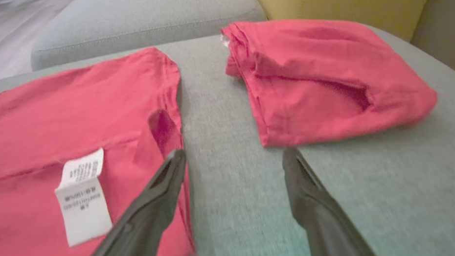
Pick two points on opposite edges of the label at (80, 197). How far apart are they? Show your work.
Real span ≈ 2.6 cm
Edges: (57, 200), (104, 195)
Span in pixels = √((104 − 57)² + (200 − 195)²) = 47 px
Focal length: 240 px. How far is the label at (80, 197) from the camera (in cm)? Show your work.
Distance from the camera = focal length × real span ÷ span in pixels = 240 × 2.6 ÷ 47 = 13.3 cm
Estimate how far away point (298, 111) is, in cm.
17.2
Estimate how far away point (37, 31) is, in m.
1.643
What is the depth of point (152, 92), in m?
0.220
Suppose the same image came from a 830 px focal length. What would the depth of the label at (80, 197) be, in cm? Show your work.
Distance from the camera = focal length × real span ÷ span in pixels = 830 × 2.6 ÷ 47 = 45.9 cm
